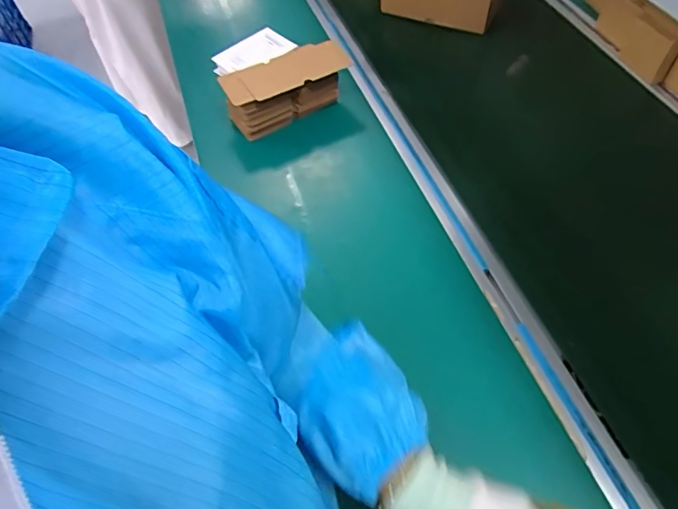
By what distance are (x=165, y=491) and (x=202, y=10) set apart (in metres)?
1.18

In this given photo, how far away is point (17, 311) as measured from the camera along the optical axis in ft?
0.52

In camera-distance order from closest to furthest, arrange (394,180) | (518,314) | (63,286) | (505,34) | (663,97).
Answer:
(63,286) < (518,314) < (394,180) < (663,97) < (505,34)

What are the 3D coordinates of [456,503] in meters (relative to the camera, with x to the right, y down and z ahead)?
(0.075, 0.160, 0.306)

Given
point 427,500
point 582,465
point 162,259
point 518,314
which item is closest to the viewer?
point 162,259

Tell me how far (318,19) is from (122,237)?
3.081ft

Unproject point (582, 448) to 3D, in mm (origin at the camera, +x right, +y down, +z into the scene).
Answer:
(258, 205, 503)

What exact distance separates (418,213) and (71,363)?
0.57 meters

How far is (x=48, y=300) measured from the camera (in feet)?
0.55

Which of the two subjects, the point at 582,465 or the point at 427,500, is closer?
the point at 427,500

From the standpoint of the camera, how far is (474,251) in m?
0.65

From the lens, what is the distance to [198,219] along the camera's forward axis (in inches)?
8.50

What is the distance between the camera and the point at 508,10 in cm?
101.5

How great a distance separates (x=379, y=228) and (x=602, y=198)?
0.42 m

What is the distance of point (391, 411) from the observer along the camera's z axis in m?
0.32

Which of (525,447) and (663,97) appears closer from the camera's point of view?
(525,447)

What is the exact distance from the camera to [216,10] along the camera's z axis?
43.03 inches

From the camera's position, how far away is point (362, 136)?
808mm

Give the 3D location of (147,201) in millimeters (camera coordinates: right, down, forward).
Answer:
(-82, -23, 205)

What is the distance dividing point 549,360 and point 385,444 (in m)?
0.32

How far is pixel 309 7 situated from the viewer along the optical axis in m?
1.03

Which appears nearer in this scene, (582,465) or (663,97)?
(582,465)
